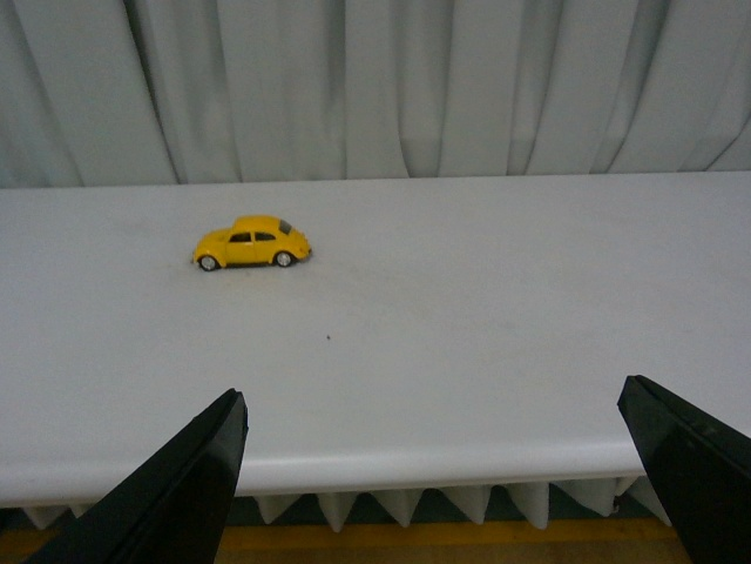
The length of the toy is about 11.5 cm.
From the image, the width of the toy is estimated at 5.2 cm.
The toy has a depth from the camera of 49.0 cm.
